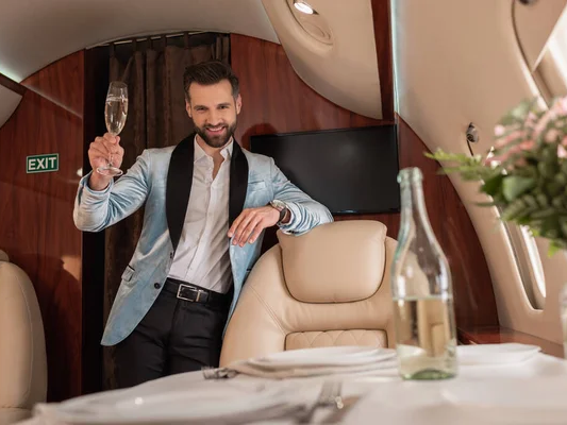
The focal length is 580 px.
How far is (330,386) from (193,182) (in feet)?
6.24

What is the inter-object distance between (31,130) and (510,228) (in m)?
2.45

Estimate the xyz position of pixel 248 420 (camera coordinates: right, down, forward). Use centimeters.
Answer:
(-3, 20, 56)

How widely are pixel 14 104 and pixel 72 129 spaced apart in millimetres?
388

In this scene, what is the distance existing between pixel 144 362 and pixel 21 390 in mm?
518

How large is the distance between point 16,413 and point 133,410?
1.86 metres

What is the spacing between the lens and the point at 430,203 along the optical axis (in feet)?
8.89

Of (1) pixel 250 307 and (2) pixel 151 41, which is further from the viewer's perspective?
(2) pixel 151 41

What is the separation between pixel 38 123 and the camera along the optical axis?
3.13 metres

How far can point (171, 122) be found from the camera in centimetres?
305

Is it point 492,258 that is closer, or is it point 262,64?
point 492,258

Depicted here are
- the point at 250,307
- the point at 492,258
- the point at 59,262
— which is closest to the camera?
the point at 250,307

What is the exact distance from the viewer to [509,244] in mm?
2192

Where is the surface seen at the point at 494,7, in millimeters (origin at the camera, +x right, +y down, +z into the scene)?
(491, -477, 1368)

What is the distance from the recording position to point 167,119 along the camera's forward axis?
304cm

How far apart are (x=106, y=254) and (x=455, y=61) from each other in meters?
2.00

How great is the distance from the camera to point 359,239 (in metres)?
2.08

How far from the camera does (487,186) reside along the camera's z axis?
77cm

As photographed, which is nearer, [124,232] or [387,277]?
[387,277]

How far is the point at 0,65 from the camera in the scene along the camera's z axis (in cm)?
307

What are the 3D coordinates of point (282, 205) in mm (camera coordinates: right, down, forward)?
(-4, -25, 2145)

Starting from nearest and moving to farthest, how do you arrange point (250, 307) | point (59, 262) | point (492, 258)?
point (250, 307) → point (492, 258) → point (59, 262)

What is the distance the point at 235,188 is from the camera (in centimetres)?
244
